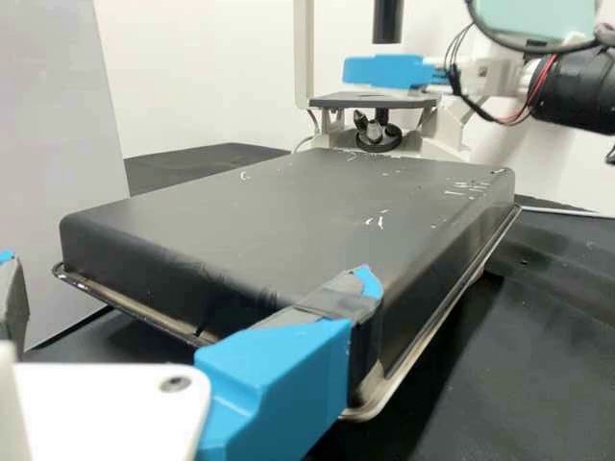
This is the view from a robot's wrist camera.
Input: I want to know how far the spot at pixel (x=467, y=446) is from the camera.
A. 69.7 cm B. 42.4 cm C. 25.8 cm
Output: C. 25.8 cm
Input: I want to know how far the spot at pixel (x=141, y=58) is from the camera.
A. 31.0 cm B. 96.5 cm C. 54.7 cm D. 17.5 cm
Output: B. 96.5 cm
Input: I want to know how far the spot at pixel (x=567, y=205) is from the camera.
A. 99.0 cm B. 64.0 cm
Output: B. 64.0 cm
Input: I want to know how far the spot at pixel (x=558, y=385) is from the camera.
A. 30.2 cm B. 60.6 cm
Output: A. 30.2 cm
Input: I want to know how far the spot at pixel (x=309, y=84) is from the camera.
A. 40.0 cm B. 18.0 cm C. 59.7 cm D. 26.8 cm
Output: C. 59.7 cm
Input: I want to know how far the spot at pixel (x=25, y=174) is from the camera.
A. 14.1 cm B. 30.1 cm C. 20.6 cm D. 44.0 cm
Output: B. 30.1 cm
